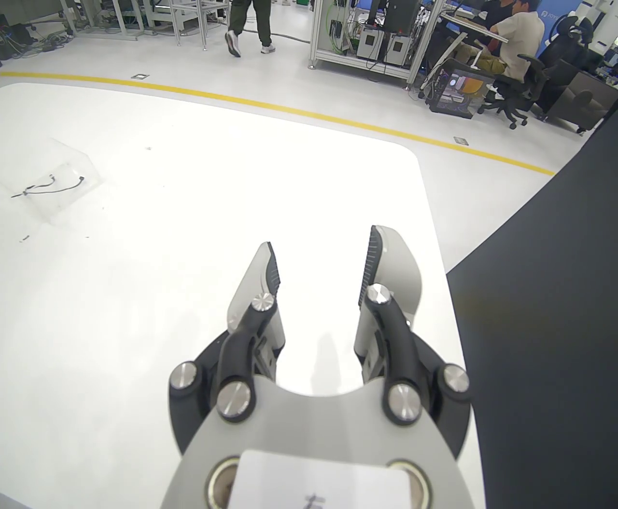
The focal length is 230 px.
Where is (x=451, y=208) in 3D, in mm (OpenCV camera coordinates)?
(862, -233, 1468)

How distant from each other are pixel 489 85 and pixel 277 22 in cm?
354.3

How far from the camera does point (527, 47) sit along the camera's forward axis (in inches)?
75.88

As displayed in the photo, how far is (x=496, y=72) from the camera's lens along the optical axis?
2151 mm

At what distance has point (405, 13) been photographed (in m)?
2.176

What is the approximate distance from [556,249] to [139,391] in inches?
24.81

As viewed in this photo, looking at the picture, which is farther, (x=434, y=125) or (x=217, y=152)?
(x=434, y=125)

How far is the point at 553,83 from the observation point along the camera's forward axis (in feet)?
7.481

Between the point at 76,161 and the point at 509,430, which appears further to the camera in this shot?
the point at 509,430

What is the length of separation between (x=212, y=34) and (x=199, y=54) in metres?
0.856

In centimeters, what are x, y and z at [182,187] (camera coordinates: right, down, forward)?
(-19.6, -8.5, 32.9)

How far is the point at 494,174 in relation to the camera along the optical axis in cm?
181.2

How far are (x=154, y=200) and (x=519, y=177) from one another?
2495 millimetres

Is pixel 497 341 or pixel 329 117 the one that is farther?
pixel 329 117

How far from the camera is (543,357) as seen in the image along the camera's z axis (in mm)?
369

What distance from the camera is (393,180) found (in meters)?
0.408

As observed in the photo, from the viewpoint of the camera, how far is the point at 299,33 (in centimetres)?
342.7
